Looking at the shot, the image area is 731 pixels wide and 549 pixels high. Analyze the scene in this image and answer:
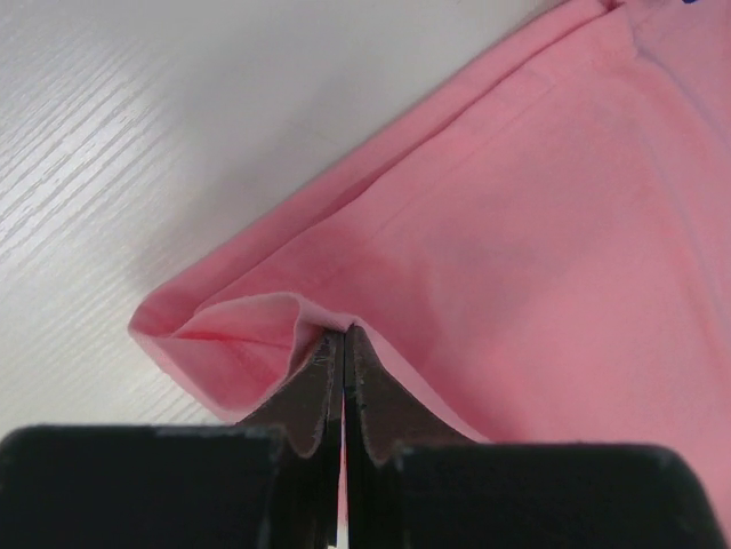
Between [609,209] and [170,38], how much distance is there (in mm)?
212

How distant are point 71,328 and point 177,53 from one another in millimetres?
110

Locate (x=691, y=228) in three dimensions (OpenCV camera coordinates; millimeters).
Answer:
(177, -25, 272)

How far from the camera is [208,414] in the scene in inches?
8.31

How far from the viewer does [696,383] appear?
0.31m

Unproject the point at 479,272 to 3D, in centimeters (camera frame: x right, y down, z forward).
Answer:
(5.3, -0.1, 23.6)

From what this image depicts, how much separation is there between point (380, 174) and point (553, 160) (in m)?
0.09

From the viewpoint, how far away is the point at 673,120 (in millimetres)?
247

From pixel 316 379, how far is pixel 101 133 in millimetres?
129

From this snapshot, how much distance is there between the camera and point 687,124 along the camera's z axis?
0.821 feet

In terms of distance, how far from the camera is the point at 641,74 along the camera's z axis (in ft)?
0.77

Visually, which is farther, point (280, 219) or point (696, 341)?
point (696, 341)

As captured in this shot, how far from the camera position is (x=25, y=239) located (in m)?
0.17

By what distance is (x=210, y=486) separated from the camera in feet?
0.10

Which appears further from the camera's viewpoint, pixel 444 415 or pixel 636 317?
pixel 636 317

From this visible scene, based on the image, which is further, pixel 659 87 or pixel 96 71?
pixel 659 87

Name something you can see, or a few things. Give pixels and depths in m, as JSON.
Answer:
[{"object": "pink cloth", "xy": [562, 230], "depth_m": 0.244}]

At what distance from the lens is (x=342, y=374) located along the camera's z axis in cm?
10.5
